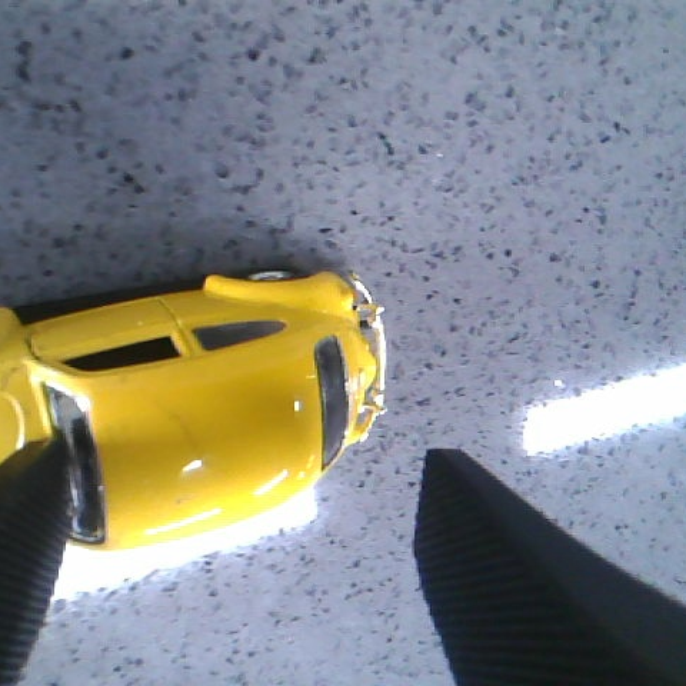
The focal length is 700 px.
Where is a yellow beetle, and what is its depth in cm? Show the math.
Position in the image: (202, 403)
Opposite edges: (90, 308), (125, 547)
Apparent span = sqrt((125 - 90)^2 + (547 - 308)^2) = 242 px
Real span: about 4.1 cm
Depth = focal length * real span / apparent span = 700 * 4.1 / 242 = 11.9 cm
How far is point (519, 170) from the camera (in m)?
0.175
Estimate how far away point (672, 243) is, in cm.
19.9
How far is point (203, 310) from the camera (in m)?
0.129
